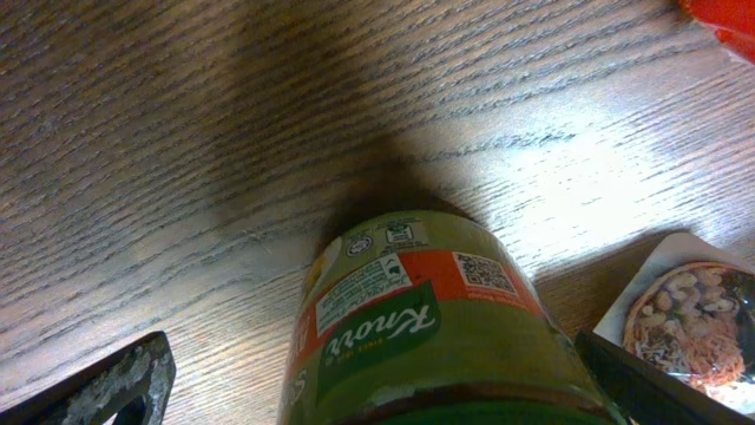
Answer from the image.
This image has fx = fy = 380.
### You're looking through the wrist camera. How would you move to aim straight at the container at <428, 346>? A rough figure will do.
right by 10 mm, up by 23 mm

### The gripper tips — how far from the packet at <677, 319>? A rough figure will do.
around 87 mm

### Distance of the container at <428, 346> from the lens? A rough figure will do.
around 66 mm

